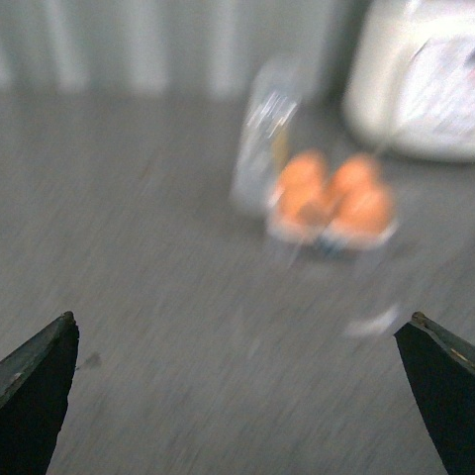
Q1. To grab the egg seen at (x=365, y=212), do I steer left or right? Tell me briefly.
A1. Right, that's it.

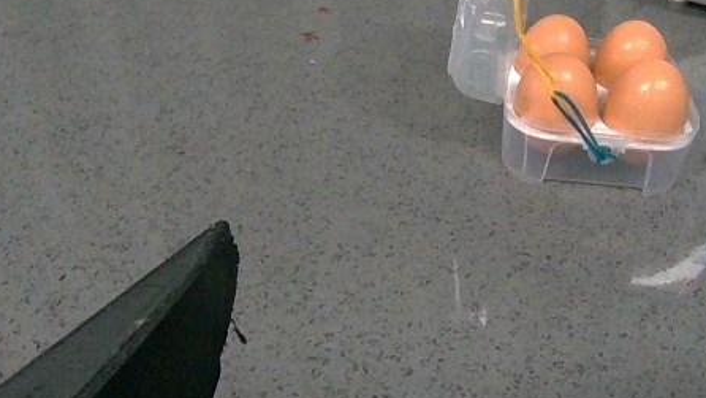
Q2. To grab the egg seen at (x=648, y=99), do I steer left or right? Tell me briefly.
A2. Right, that's it.

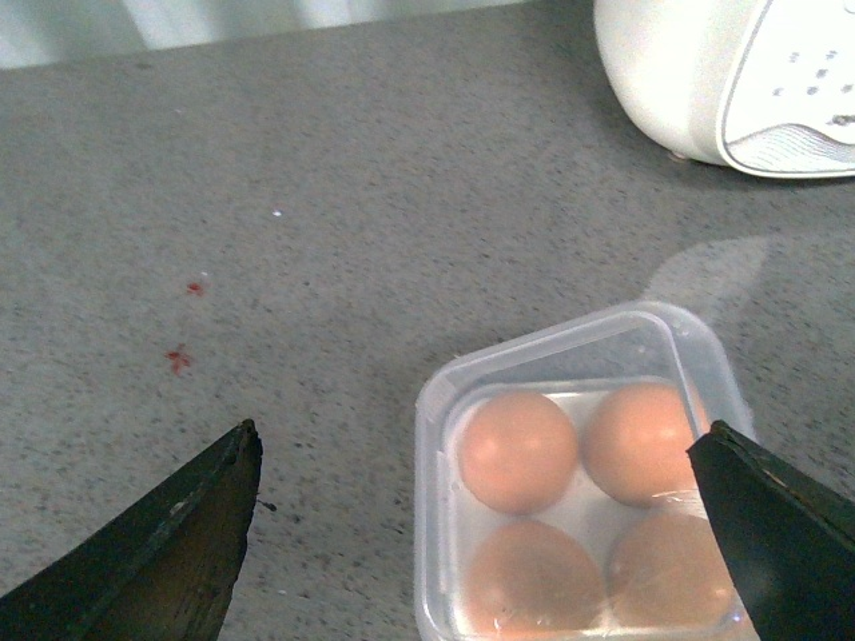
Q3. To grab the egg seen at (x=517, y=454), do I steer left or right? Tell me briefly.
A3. Right, that's it.

